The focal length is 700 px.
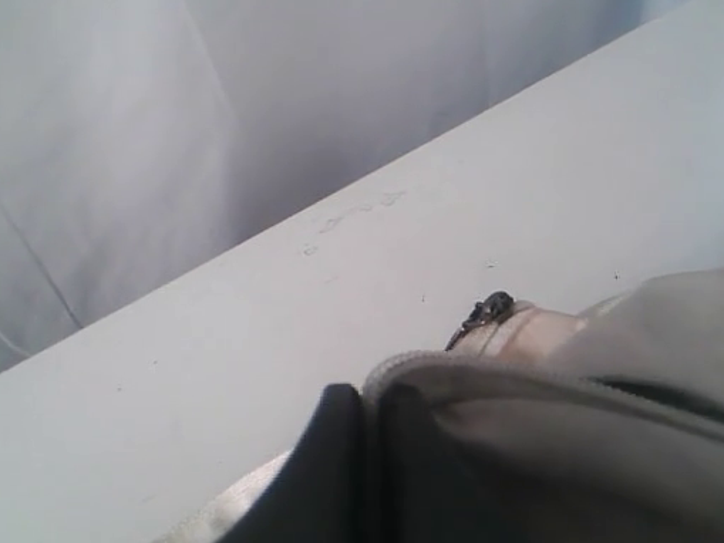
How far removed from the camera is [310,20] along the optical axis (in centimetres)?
49.3

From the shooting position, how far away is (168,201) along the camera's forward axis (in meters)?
0.515

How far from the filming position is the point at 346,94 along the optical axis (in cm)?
54.8

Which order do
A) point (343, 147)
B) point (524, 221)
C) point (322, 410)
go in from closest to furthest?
point (322, 410)
point (524, 221)
point (343, 147)

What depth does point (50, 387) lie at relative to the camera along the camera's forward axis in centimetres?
45.5

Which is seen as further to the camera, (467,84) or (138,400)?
(467,84)

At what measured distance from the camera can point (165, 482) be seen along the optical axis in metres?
0.387

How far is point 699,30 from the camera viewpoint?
628 mm

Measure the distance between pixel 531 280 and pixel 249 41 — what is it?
24.8cm

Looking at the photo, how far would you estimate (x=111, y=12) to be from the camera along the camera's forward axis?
1.365 feet

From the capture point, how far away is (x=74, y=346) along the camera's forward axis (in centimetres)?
47.9

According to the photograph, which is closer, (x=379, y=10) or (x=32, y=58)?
(x=32, y=58)

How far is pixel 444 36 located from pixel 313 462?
1.747ft

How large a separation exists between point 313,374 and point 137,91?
0.216 metres

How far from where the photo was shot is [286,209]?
0.580m

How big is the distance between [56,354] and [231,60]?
232 mm

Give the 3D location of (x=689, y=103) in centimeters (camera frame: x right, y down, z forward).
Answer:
(25.7, -13.3, 55.2)

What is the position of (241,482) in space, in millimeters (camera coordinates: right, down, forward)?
(-64, 111, 375)

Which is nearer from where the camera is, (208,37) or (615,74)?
(208,37)

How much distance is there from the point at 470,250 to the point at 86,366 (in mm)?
265

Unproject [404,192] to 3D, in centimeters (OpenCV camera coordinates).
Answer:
(3.3, -6.1, 53.3)

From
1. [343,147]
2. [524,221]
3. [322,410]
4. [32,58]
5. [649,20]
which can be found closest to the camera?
[322,410]

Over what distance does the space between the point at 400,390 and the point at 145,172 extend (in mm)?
419
